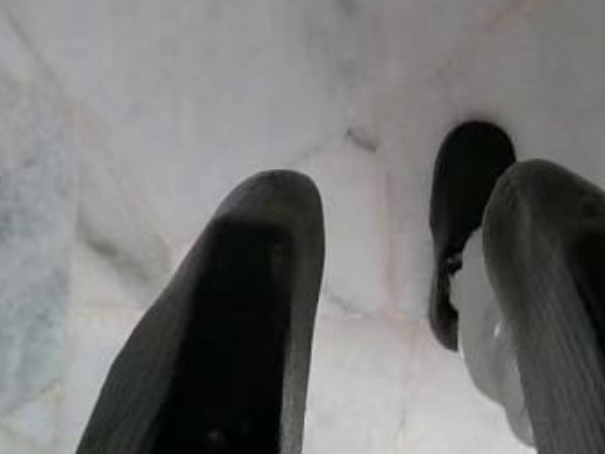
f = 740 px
Could you figure out which of the point at (542, 175) and the point at (281, 74) is farther away?
[A] the point at (281, 74)
[B] the point at (542, 175)
Answer:
[A] the point at (281, 74)
Now find how far the point at (424, 384) is from the point at (335, 429).
[A] 9.2 centimeters
[B] 3.2 centimeters
[C] 5.4 centimeters
[D] 1.9 centimeters
Answer:
[A] 9.2 centimeters
Camera distance of the point at (424, 384)?
[A] 36.6 centimeters
[B] 67.4 centimeters
Answer:
[B] 67.4 centimeters
Compute the depth of the point at (467, 116) in camera coordinates.
[A] 21.9 centimeters
[B] 108.8 centimeters
[C] 37.4 centimeters
[D] 63.8 centimeters
Answer:
[D] 63.8 centimeters
